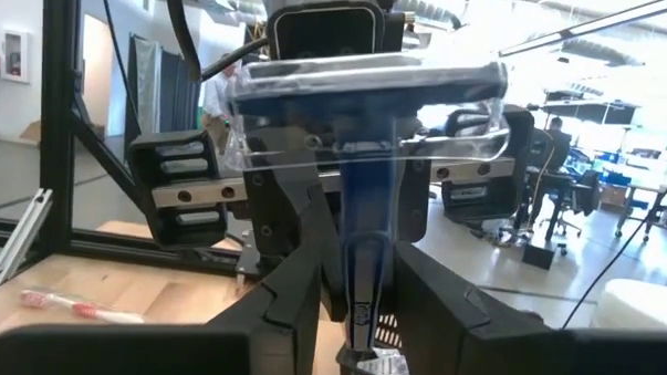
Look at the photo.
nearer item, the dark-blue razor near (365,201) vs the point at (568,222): dark-blue razor near (365,201)
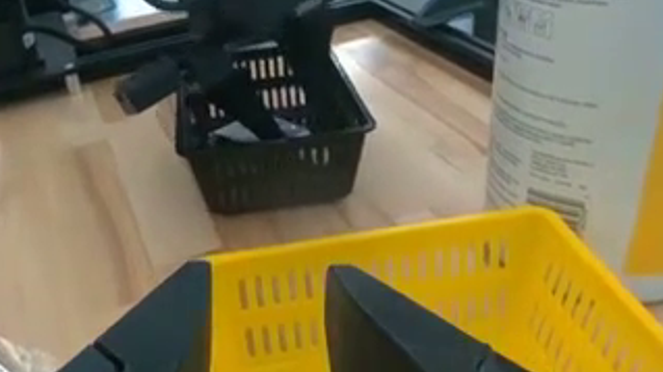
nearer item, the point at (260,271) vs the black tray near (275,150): point at (260,271)
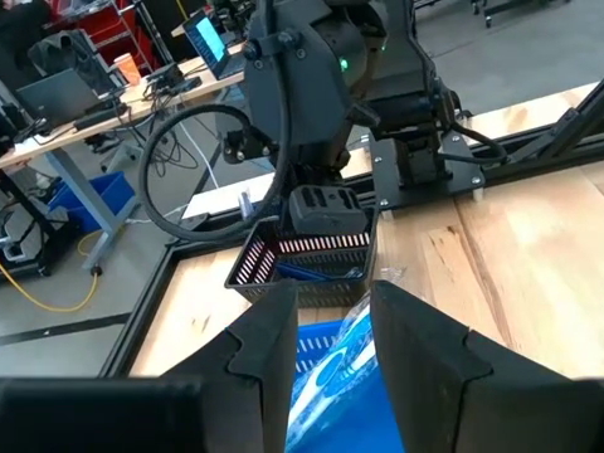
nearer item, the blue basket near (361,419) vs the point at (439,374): point at (439,374)
